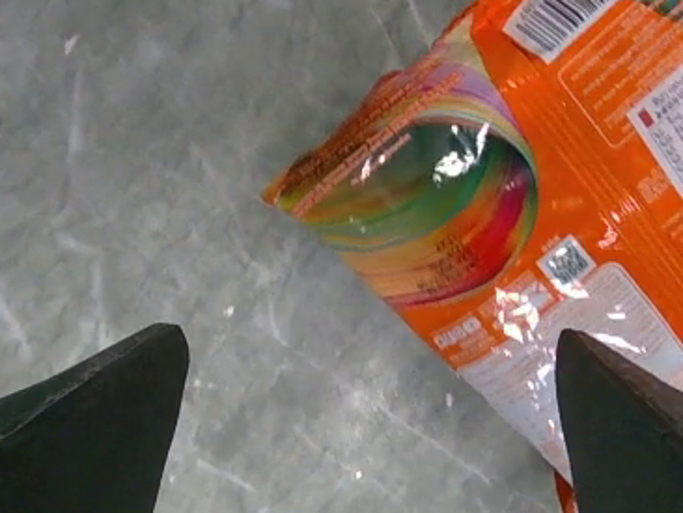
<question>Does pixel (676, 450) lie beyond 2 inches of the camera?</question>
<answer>Yes</answer>
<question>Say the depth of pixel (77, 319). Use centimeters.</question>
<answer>21.6 centimeters</answer>
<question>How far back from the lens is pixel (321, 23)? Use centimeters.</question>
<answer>19.9 centimeters</answer>
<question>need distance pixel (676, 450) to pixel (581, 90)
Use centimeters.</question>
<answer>11.6 centimeters</answer>
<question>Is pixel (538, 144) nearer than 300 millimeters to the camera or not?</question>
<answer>Yes</answer>
